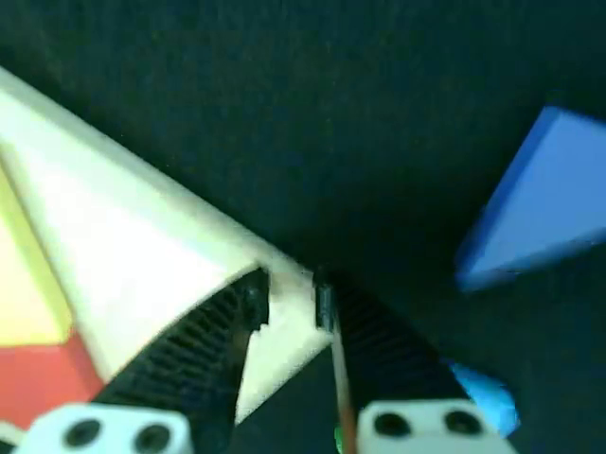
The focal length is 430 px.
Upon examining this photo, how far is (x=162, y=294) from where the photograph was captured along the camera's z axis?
0.451ft

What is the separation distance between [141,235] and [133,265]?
0.038 feet

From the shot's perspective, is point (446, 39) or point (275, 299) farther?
point (275, 299)

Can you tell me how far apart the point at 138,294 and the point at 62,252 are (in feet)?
0.085

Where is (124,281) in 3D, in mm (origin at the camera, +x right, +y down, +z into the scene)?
(-54, 19, 136)

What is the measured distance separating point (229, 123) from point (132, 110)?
2.4 centimetres

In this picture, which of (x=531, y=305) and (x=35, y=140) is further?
(x=531, y=305)

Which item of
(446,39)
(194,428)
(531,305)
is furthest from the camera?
(531,305)

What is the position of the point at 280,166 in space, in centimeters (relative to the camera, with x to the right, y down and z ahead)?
(-0.4, -1.4, 11.1)

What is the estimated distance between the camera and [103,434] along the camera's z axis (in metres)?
0.071

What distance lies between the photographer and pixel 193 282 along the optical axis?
13.5cm

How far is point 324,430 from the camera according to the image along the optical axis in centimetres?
16.7

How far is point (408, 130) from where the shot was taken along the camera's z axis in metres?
0.106

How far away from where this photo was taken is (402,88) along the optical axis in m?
0.101

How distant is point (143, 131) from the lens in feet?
0.354

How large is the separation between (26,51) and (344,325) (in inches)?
3.89

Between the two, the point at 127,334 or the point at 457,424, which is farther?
the point at 127,334

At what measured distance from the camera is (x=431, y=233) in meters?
0.123

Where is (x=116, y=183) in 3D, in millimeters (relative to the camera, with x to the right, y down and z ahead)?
(-49, -10, 118)

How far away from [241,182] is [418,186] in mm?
47

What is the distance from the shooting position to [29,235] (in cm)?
12.4

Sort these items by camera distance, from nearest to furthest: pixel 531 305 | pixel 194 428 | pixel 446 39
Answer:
pixel 194 428 → pixel 446 39 → pixel 531 305
